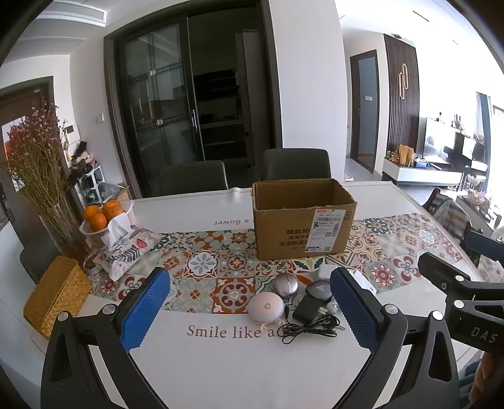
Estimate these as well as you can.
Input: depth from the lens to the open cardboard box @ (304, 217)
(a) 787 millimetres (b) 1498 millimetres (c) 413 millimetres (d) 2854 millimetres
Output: c
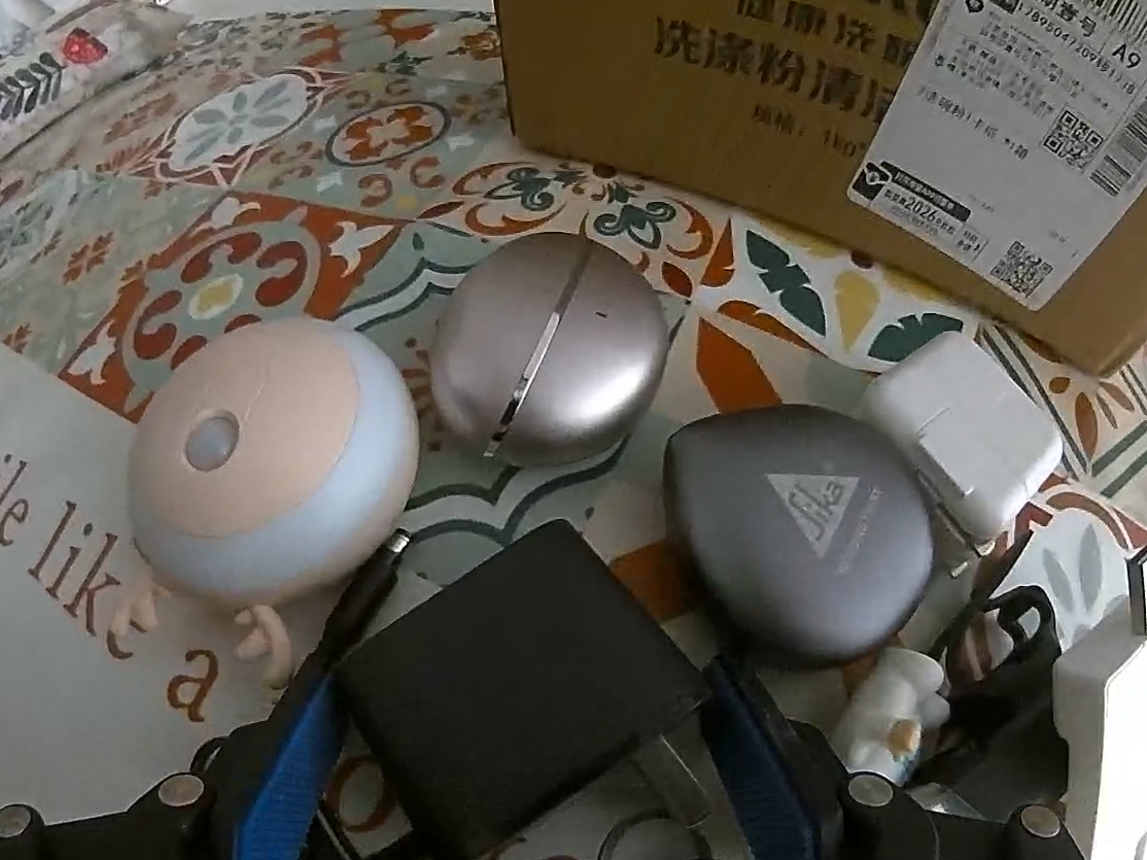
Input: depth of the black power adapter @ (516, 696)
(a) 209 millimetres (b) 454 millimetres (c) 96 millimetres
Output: c
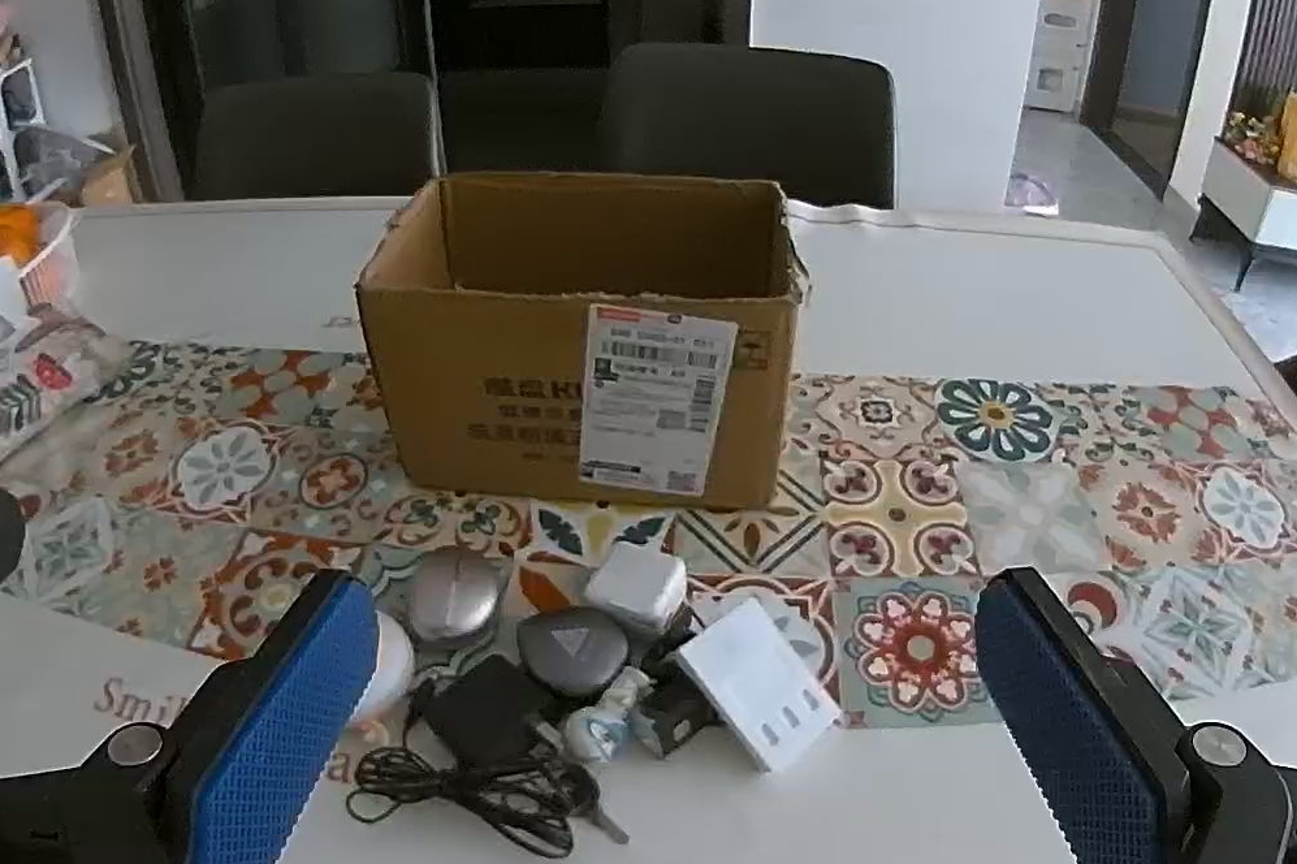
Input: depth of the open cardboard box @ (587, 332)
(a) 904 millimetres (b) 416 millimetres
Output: b
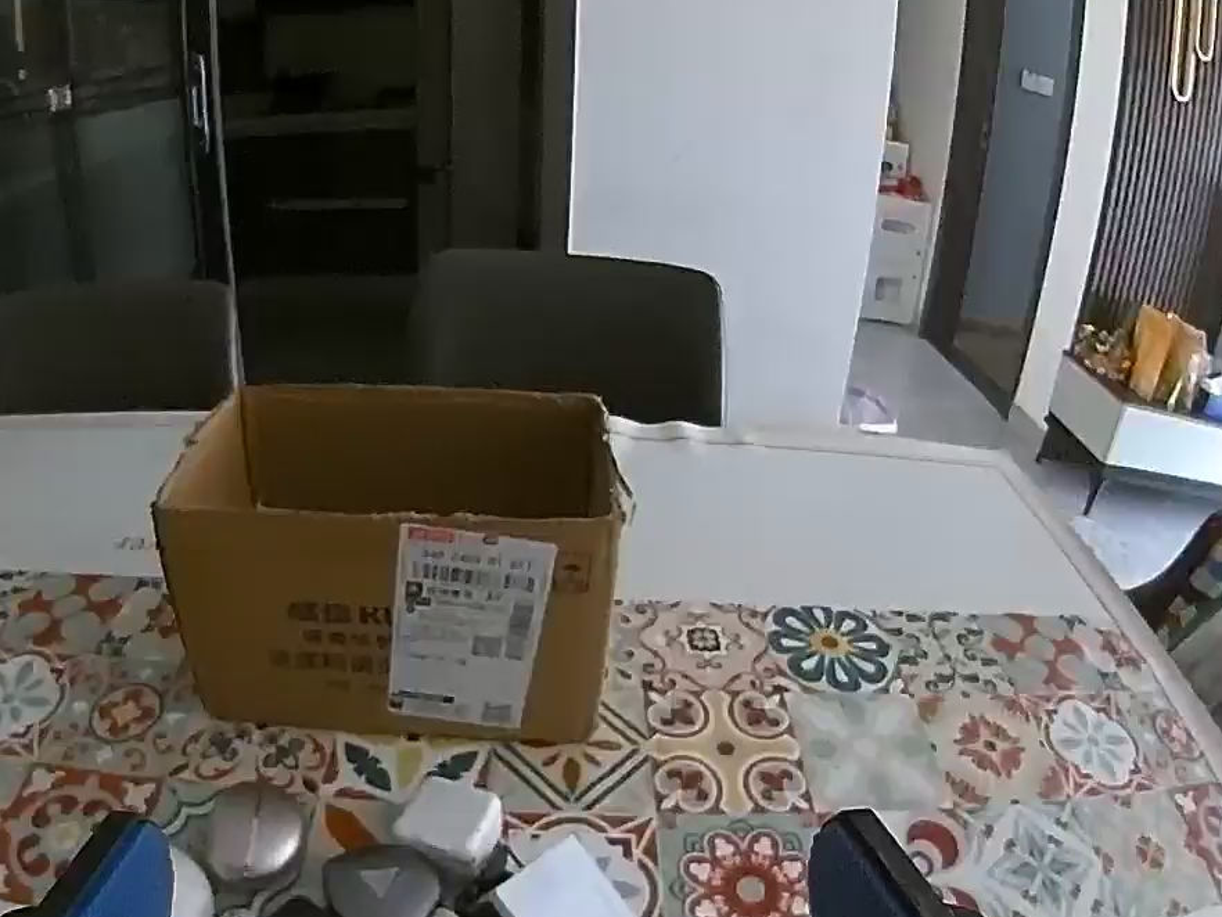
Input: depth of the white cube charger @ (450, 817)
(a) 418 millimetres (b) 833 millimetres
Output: a
